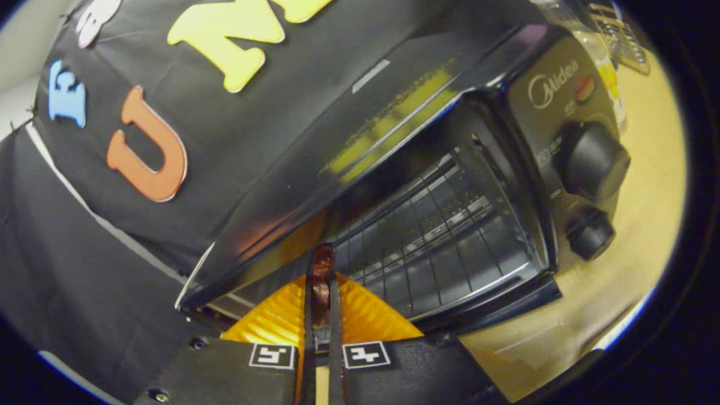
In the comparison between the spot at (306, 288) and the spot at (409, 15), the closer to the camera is the spot at (306, 288).
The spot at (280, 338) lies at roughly 7.7 centimetres from the camera.
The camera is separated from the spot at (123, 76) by 32.0 centimetres.
